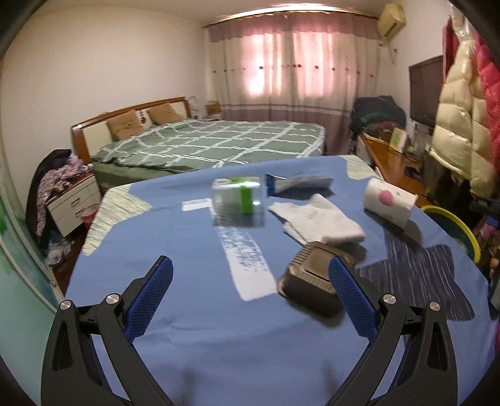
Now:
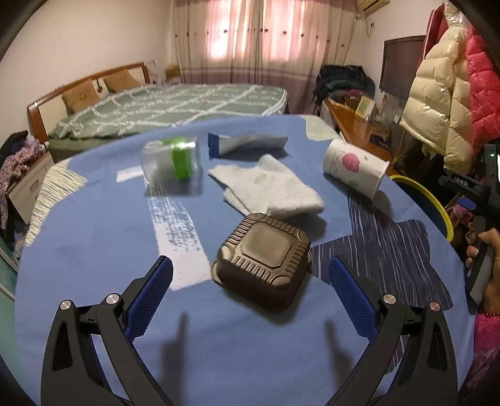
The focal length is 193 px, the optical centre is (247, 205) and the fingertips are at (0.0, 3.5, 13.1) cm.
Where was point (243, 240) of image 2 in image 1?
[306, 261]
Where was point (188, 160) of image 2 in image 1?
[253, 197]
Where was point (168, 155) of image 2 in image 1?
[235, 192]
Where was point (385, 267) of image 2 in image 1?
[414, 285]
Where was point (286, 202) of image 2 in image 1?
[335, 233]
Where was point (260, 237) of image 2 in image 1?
[318, 258]
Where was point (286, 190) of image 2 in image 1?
[334, 224]
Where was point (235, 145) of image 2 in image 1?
[288, 185]
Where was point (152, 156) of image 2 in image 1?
[221, 192]
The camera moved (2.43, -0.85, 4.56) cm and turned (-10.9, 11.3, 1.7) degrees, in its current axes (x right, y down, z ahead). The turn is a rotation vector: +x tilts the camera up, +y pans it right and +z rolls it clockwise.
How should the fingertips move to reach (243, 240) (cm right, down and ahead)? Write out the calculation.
In image 1: (306, 261)
Lens distortion: too large to triangulate
Depth ≈ 14.3 cm
Right of the camera = (x − centre x) × depth ÷ focal length = (243 − 247) × 14.3 ÷ 193 = -0.3 cm
Down from the camera = (y − centre y) × depth ÷ focal length = (240 − 205) × 14.3 ÷ 193 = 2.6 cm
Offset = (right, down, depth) − fingertips = (-0.3, 2.6, 14.3) − (0.0, 3.5, 13.1) = (-0.3, -0.9, 1.2) cm
Between the fingers? maybe
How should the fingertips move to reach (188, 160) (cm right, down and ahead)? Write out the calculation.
In image 1: (253, 197)
Lens distortion: too large to triangulate
Depth ≈ 22.0 cm
Right of the camera ≈ -7.1 cm
Down from the camera ≈ -5.4 cm
Offset = (right, down, depth) − fingertips = (-7.1, -5.4, 22.0) − (0.0, 3.5, 13.1) = (-7.1, -8.9, 8.9) cm
Between the fingers? no
